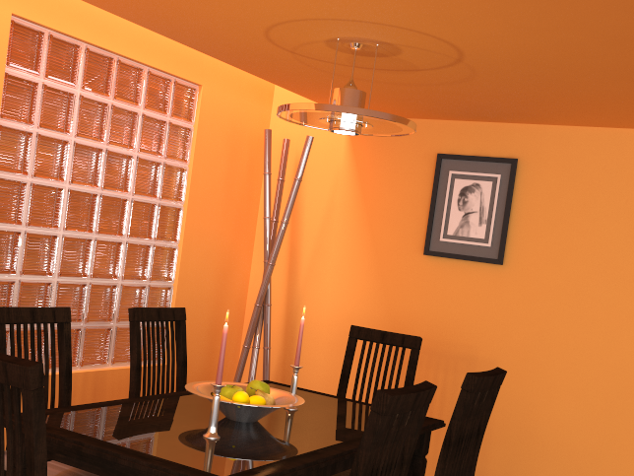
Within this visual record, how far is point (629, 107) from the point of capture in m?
3.17

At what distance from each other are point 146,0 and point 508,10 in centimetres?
103

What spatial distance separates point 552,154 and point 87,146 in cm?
190

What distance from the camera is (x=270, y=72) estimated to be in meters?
3.36

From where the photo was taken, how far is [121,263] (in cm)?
354

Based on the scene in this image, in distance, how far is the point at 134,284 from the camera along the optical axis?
11.9ft

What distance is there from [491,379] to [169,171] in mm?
1879

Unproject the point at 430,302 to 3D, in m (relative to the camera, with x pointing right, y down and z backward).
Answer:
(0.51, 0.29, -3.92)

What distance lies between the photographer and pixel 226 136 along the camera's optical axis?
4073 millimetres

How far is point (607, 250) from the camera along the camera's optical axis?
3577 mm

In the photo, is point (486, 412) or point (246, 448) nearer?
point (246, 448)

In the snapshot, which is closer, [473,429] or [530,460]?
[473,429]

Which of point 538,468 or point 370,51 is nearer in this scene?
point 370,51

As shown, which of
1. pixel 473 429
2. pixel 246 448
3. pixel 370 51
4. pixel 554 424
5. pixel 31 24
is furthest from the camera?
pixel 554 424

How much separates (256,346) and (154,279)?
23.0 inches

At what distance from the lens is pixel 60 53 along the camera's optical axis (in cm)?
314

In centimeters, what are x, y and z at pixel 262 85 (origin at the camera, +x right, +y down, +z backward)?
(-27, -74, -429)

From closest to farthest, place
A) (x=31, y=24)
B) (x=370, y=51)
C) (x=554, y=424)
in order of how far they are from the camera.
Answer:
1. (x=370, y=51)
2. (x=31, y=24)
3. (x=554, y=424)

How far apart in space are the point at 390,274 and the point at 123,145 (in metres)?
1.34

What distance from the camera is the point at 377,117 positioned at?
8.31ft

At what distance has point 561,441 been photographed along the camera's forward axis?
11.8ft

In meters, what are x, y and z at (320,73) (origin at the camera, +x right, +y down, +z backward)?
(0.01, -0.60, -3.26)

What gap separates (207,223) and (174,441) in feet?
6.69
